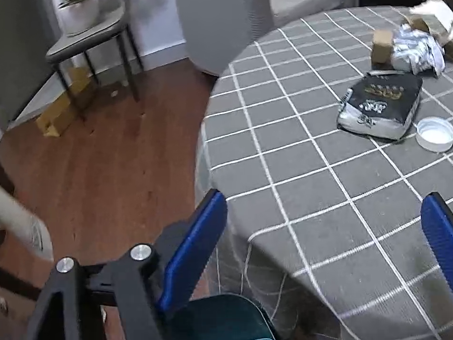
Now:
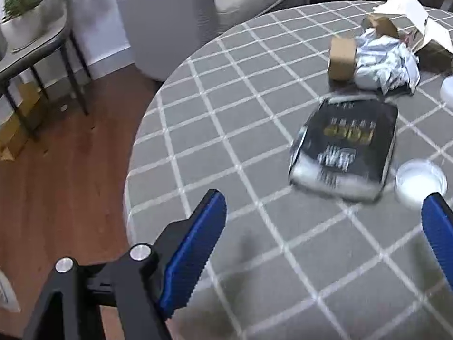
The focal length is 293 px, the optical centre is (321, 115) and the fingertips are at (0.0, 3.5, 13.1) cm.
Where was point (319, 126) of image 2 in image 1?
[361, 88]
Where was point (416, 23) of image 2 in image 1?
[443, 23]
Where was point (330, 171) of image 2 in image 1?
[367, 115]
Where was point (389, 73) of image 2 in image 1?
[418, 57]
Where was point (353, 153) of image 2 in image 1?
[385, 104]
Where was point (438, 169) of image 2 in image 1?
[452, 126]
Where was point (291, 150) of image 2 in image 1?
[339, 104]
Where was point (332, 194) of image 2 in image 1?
[367, 133]
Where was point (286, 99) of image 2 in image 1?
[337, 74]
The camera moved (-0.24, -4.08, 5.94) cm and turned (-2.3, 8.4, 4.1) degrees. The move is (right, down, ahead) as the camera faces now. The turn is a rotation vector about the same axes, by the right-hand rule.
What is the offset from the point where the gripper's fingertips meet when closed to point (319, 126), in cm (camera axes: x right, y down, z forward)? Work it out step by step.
Same point in image 1: (361, 88)
Lens distortion: small
Without the rotation = (361, 88) rotated by (2.3, -8.4, -4.1) degrees = (315, 75)
Disparity in y = 75 − 126 = -51 px
Pixels from centre = 75 − 115 = -40 px
Depth = (focal length × move down − pixels from centre × move ahead) / disparity = (293 × (-4.08) − (-40) × 5.94) / (-51) = (-1195.44 − (-237.6)) / (-51) = -957.84 / (-51) = 18.8 cm
Right of the camera = (x − centre x) × depth / focal length = (319 − 321) × 18.8 / 293 = -0.1 cm
Down from the camera = (y − centre y) × depth / focal length = (126 − 115) × 18.8 / 293 = 0.7 cm
Offset = (right, down, depth) − fingertips = (-0.1, 0.7, 18.8) − (0.0, 3.5, 13.1) = (-0.1, -2.8, 5.7) cm
Between the fingers? no
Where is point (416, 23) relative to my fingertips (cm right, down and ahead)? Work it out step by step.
Same point in image 1: (443, 23)
Lens distortion: too large to triangulate
Estimated depth ≈ 24.1 cm
Right of the camera ≈ 8.4 cm
Down from the camera ≈ -8.2 cm
Offset = (right, down, depth) − fingertips = (8.4, -8.2, 24.1) − (0.0, 3.5, 13.1) = (8.4, -11.7, 11.0) cm
Between the fingers? no
